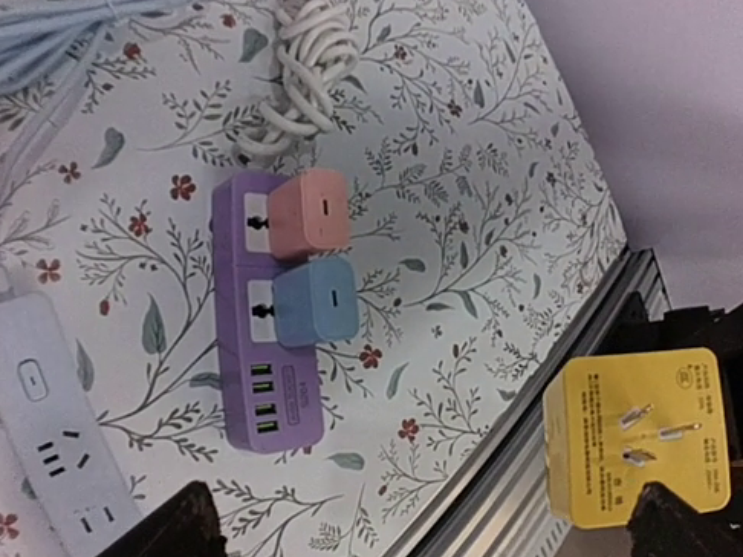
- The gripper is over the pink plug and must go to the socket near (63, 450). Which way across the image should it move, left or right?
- Left.
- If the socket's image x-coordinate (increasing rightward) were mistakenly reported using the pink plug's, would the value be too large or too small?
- Too large.
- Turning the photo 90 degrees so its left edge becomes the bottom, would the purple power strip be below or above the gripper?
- Below.
